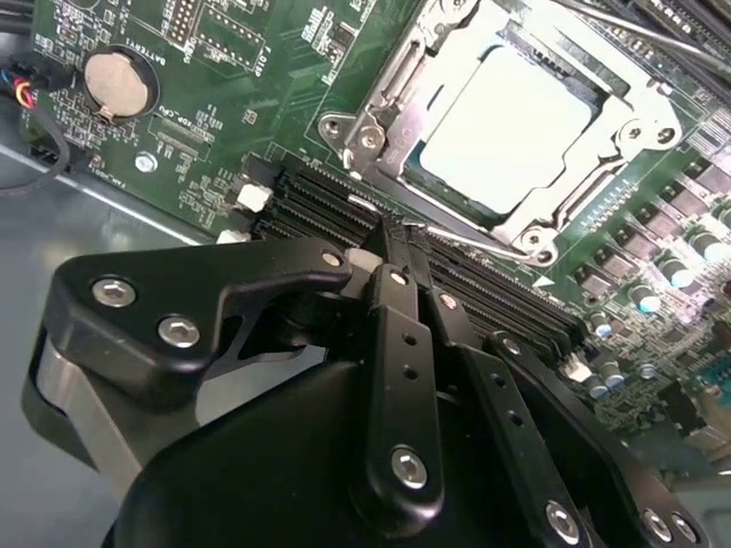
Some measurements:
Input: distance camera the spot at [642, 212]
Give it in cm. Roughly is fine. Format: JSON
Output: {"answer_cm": 16}
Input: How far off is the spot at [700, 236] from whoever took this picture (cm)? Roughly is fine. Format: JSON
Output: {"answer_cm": 16}
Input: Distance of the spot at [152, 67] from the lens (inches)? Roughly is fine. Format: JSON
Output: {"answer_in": 6}
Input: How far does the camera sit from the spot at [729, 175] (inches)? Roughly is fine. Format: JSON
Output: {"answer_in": 6}
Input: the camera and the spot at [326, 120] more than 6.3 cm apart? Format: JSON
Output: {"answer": true}
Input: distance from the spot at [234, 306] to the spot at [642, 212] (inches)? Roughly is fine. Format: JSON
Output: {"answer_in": 6}
